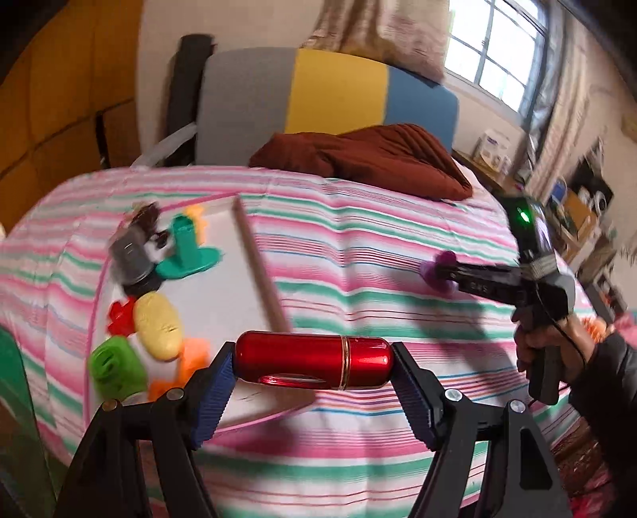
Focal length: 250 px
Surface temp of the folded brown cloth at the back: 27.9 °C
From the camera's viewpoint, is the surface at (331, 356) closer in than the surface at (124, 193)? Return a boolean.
true
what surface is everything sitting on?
a striped pink, green and white sheet
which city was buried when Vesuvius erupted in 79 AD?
Pompeii was buried, along with nearby Herculaneum.
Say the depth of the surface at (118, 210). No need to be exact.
0.32 m
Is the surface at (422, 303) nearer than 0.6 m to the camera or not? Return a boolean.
true
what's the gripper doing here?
gripping a shiny red cylinder
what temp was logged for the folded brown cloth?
27.9 °C
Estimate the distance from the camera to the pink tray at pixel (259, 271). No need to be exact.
0.25 m
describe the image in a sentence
A gripper holds a shiny red cylinder over a striped sheet with a tray of colorful small objects, while a person's hand at right holds another black device.
